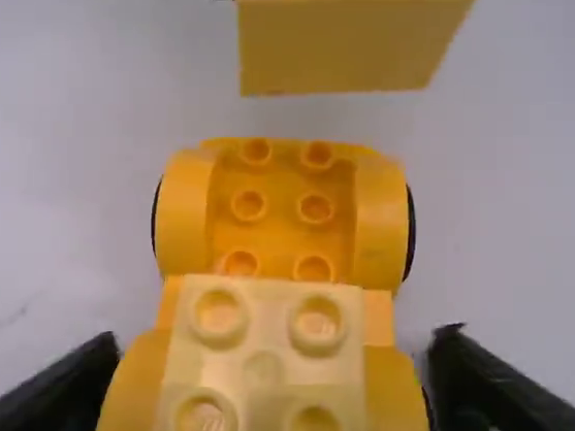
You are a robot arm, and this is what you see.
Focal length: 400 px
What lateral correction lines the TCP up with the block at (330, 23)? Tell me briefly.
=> Best guess: 0.7 cm right.
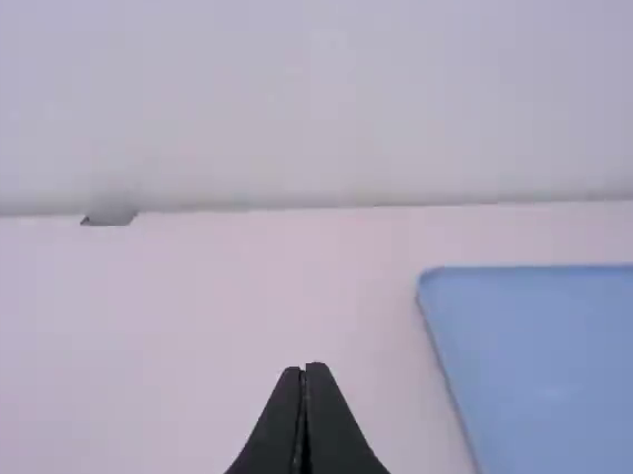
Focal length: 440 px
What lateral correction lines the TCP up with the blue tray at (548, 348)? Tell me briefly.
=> Best guess: 19.9 cm right.
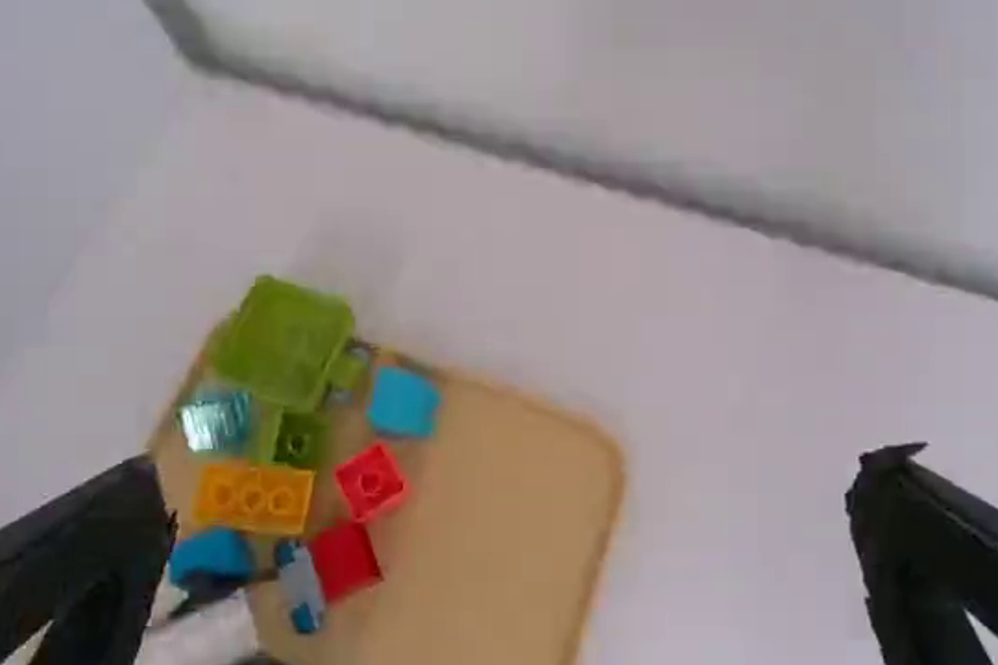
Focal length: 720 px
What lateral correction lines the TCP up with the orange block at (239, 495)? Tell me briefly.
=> Best guess: 15.0 cm left.
